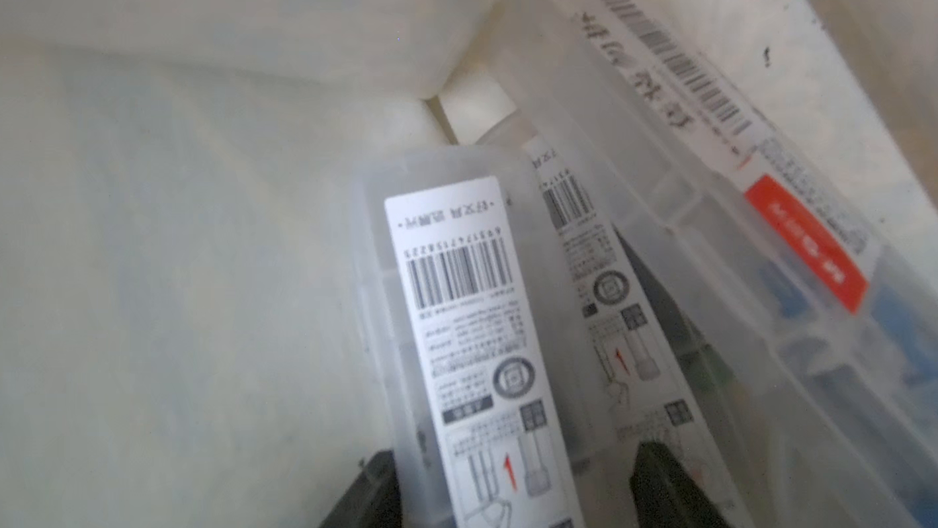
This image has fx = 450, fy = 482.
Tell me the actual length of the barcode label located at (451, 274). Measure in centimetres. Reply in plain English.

Somewhere around 2.1 cm.

